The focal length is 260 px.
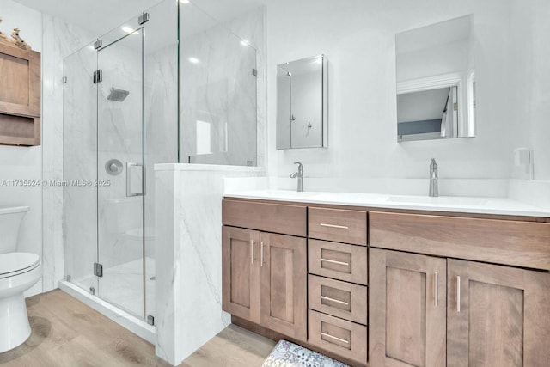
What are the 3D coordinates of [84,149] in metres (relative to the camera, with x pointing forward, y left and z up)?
(2.19, 1.59, 0.29)

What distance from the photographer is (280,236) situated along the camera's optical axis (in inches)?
57.1

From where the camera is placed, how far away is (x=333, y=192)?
1.85 metres

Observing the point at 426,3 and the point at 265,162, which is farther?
the point at 265,162

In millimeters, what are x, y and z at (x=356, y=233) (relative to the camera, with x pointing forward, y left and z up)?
(1239, -384, -236)

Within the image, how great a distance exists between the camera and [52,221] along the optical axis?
231 centimetres

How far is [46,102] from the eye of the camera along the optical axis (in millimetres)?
2248

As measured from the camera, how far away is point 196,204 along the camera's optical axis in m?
1.49

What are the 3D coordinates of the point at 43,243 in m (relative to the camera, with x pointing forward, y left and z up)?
(2.26, 2.00, -0.52)

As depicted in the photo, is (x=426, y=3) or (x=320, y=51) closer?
(x=426, y=3)

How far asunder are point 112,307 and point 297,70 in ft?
7.16

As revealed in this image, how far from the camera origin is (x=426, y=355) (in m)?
1.09

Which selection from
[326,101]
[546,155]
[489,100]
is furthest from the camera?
[326,101]

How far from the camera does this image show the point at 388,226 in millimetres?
1166

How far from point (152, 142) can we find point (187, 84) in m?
0.46

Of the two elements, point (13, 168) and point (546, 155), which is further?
point (13, 168)

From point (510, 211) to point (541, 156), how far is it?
0.37m

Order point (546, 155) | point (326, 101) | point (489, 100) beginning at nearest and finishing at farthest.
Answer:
point (546, 155) < point (489, 100) < point (326, 101)

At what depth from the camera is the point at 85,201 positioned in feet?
7.22

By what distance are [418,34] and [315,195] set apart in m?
1.14

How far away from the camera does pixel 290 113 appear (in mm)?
2000

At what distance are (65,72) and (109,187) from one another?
120 centimetres

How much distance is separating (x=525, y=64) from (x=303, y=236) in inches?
52.4
